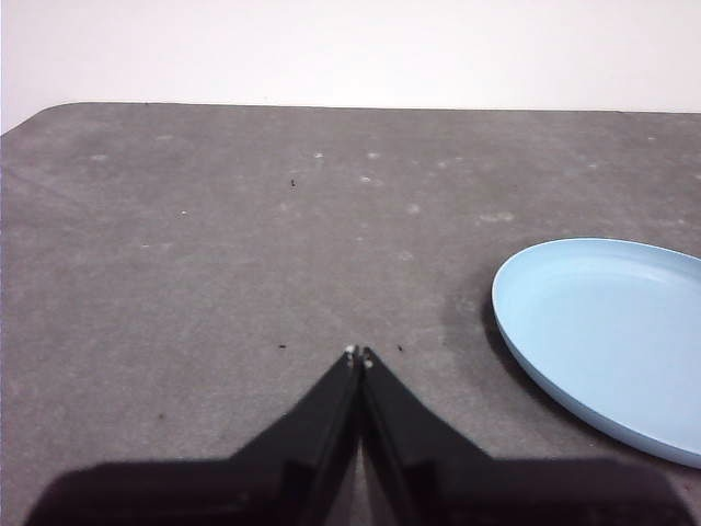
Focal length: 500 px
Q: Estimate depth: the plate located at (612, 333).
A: 32.8cm
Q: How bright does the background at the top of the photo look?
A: The background is very bright and looks almost pure white.
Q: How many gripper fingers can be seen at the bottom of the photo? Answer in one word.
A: Two
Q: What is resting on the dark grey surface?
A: A light blue plate is resting on the grey surface.
